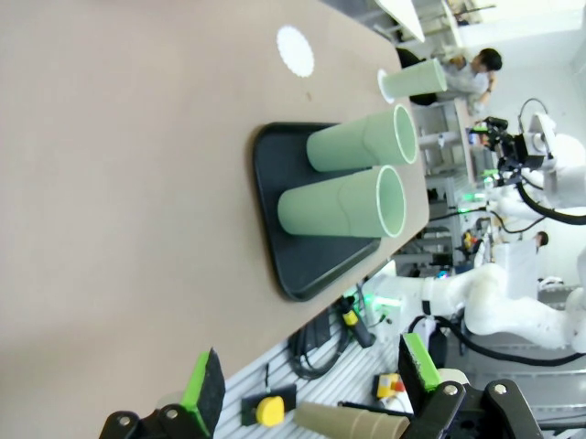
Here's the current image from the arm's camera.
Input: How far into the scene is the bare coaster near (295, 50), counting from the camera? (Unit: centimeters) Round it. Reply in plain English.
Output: Measured from the camera, the bare coaster near (295, 50) is 53 cm away.
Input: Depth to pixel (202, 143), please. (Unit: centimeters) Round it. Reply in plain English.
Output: From where the picture was taken, pixel (202, 143) is about 37 cm away.
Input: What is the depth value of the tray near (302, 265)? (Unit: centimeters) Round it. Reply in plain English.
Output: The depth of the tray near (302, 265) is 50 cm.
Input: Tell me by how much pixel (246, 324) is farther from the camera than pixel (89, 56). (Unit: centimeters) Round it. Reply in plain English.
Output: In this image, pixel (246, 324) is behind pixel (89, 56) by roughly 15 cm.
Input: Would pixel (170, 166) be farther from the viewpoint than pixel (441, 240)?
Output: No
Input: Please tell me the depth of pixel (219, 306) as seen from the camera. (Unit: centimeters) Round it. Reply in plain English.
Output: In this image, the depth of pixel (219, 306) is roughly 38 cm.
